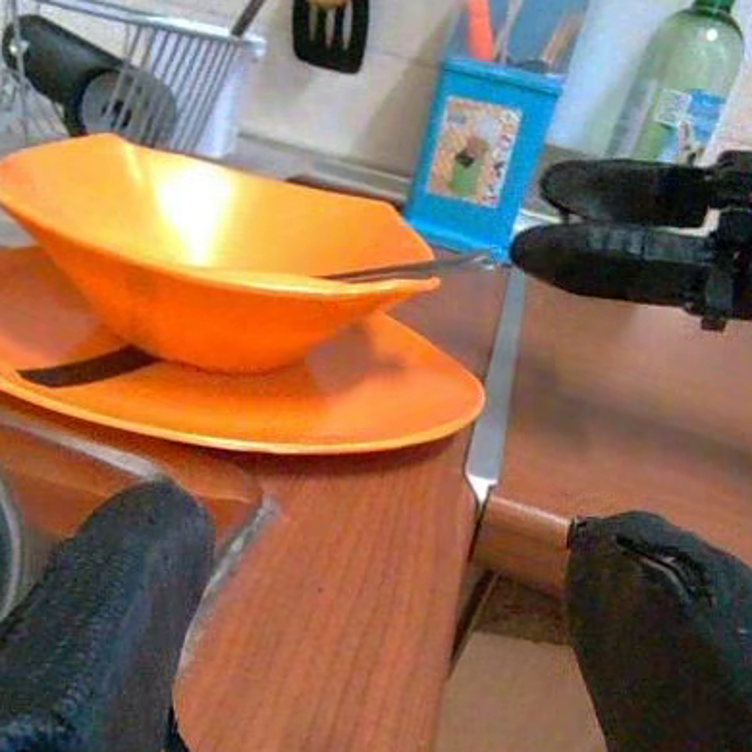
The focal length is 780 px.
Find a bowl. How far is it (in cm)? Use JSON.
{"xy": [207, 222], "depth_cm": 38.9}
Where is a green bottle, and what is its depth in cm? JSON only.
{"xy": [687, 72], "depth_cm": 64.2}
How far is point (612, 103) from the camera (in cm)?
71.8
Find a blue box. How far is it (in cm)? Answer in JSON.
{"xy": [490, 116], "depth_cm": 60.4}
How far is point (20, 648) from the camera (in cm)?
6.6
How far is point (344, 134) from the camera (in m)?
0.796
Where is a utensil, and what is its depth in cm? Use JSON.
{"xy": [328, 27], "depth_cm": 73.0}
